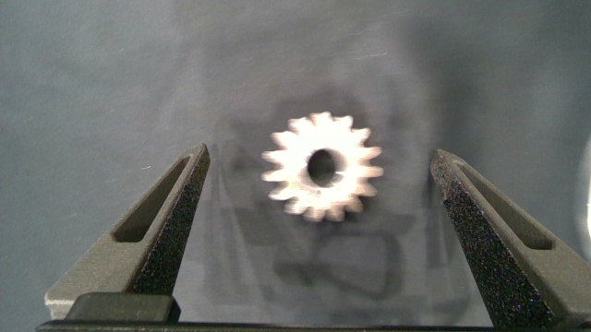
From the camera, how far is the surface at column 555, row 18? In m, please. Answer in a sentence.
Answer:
It's roughly 0.130 metres from the lens.
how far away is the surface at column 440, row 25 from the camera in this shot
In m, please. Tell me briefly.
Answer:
About 0.131 metres.
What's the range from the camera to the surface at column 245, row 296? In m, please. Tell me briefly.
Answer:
Depth: 0.148 metres.
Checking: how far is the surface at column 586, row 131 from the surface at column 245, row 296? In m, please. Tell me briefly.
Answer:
~0.178 metres
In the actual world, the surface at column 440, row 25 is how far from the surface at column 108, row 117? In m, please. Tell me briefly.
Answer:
Estimated: 0.155 metres.
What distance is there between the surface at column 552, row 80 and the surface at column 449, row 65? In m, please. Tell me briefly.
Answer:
roughly 0.048 metres
